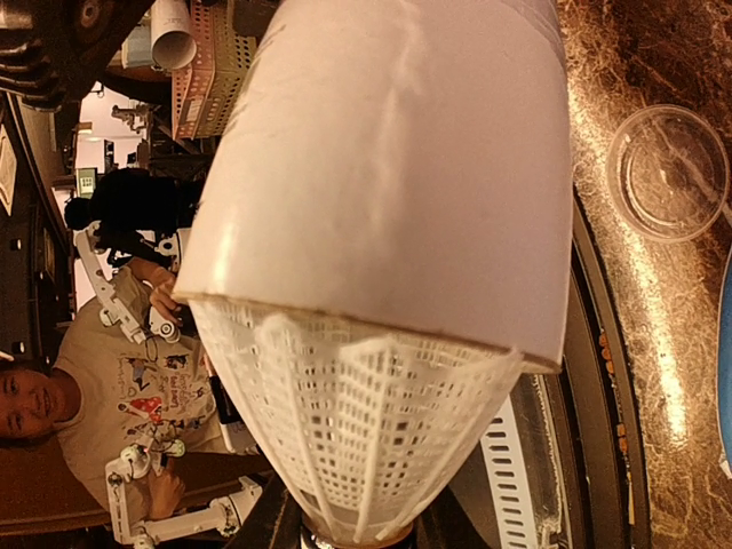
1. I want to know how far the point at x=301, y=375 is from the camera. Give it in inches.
I'd estimate 2.0 inches.
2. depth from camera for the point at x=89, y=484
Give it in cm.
The depth is 69.7 centimeters.
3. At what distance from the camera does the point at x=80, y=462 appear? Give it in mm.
Close to 705 millimeters.
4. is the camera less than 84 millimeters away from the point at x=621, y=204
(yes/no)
No
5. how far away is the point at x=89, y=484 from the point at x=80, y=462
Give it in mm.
Straight line: 57 millimeters.
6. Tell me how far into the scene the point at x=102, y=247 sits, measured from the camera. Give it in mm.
Approximately 803 millimeters.
